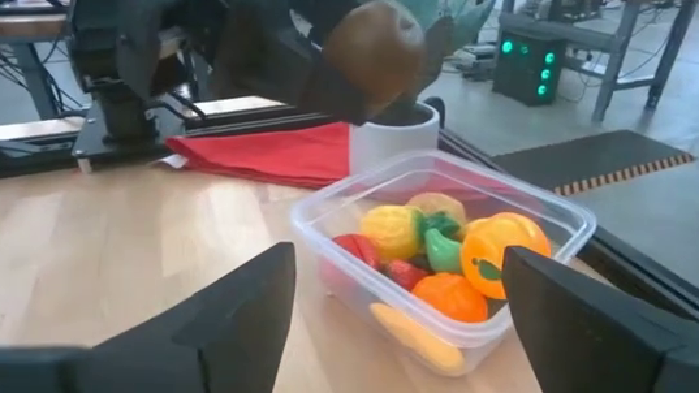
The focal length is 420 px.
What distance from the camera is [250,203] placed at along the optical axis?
445 mm

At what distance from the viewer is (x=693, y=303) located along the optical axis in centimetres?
29.2

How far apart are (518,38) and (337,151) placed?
311.0cm

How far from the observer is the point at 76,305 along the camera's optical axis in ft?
1.06

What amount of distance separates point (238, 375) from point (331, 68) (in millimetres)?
166

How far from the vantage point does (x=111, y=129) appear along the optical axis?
0.52 m

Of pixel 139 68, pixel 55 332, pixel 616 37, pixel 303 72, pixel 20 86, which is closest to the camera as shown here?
pixel 139 68

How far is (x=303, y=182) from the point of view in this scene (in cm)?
47.1

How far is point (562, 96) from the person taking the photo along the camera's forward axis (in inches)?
128.89

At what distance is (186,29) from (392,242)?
209mm

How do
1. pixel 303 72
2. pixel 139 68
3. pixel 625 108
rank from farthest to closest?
pixel 625 108, pixel 303 72, pixel 139 68

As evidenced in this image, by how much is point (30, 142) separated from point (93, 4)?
7.80 inches

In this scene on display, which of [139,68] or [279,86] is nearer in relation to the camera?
[139,68]

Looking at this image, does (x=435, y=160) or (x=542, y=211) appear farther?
(x=435, y=160)

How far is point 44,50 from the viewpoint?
4.946ft

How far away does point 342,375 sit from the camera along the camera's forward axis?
10.65 inches

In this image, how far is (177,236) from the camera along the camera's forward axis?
39.7cm

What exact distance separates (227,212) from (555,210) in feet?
1.00

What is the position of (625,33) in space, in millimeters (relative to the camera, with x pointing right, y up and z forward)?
(1799, 1064, 2672)

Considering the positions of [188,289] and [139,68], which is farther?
[188,289]

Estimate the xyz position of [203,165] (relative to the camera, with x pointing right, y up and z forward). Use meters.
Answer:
(-0.171, 0.036, 0.501)

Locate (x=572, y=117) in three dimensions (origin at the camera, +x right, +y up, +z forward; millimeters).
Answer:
(1563, 553, 2904)

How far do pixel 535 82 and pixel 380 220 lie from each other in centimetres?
317.6
